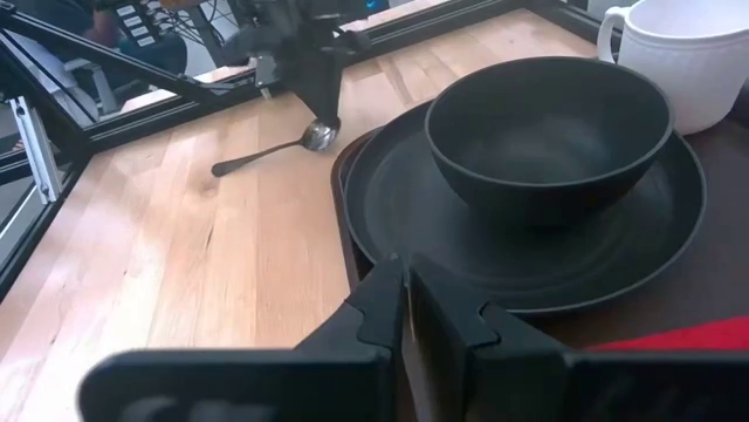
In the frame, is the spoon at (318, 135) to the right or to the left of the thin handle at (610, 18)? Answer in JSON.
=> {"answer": "left"}
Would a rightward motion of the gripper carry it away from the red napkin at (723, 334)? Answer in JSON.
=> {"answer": false}
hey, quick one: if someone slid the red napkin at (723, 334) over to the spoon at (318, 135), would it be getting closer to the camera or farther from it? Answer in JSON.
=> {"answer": "farther"}
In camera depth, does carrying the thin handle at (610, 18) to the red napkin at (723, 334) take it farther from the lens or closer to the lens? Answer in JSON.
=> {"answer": "closer"}
